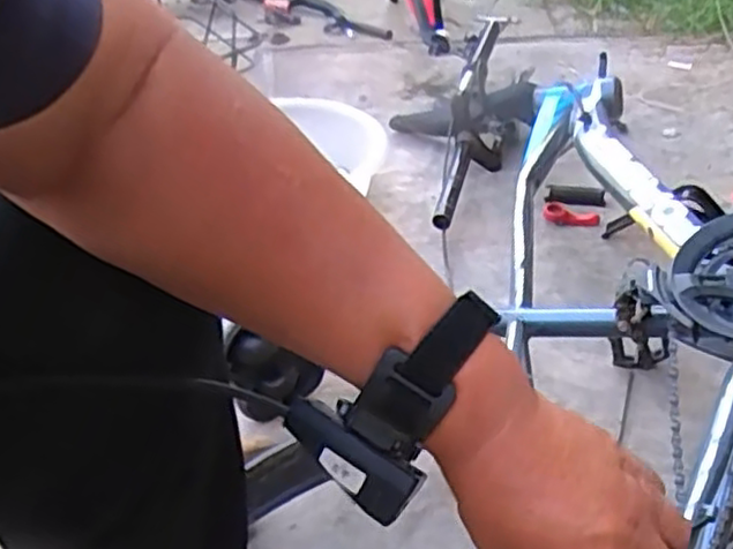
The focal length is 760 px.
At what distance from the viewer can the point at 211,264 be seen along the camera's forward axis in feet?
1.10

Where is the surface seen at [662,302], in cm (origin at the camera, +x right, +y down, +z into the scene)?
(27.8, 2.5, 68.0)

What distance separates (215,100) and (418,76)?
4.831 feet

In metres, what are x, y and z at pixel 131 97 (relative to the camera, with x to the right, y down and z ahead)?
(-0.079, -0.060, 0.302)

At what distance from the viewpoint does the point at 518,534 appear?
0.33m

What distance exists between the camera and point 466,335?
0.34 metres

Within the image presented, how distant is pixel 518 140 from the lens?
1.36m

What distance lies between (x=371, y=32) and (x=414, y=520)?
4.703 ft

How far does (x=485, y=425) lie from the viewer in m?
0.34

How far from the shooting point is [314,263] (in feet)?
1.08

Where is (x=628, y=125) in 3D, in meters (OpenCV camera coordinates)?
(0.502, -0.283, 1.424)

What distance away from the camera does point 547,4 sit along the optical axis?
197.3 centimetres

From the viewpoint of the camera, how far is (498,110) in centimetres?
135.4

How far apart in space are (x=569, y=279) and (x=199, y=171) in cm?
85.6

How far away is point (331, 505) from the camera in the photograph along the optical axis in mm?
797
